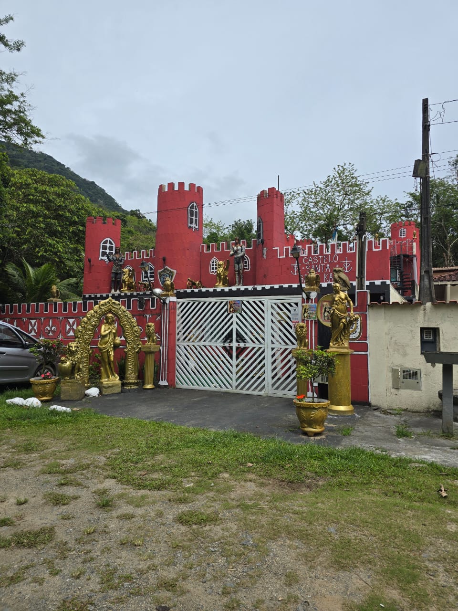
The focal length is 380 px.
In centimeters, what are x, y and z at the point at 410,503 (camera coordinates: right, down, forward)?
(168, 183, 348)

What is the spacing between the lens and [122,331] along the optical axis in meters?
10.9

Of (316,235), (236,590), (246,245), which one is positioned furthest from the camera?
(316,235)

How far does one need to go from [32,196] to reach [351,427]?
25.0 meters

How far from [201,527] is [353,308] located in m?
6.49

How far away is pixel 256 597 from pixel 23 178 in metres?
29.2

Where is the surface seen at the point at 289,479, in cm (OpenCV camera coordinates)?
(66, 189, 411)

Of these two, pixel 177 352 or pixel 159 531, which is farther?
pixel 177 352

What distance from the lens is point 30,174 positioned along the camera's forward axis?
1110 inches

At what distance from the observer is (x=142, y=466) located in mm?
4555

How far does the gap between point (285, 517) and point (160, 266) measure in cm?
1693

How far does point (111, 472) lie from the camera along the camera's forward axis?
14.3 feet

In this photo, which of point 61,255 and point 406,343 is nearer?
point 406,343

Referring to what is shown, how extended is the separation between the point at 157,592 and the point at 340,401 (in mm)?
5826

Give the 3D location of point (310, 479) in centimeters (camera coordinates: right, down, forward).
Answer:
(89, 190, 413)

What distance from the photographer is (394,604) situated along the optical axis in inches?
86.0

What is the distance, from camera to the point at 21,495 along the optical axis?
3.79m

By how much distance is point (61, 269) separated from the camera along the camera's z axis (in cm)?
2414

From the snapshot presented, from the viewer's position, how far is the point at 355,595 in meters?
2.27

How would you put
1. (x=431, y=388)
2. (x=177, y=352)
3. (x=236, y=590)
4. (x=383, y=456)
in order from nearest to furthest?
(x=236, y=590), (x=383, y=456), (x=431, y=388), (x=177, y=352)

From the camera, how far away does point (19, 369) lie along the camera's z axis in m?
9.74

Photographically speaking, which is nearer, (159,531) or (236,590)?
(236,590)

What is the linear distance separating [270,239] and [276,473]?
15.2m
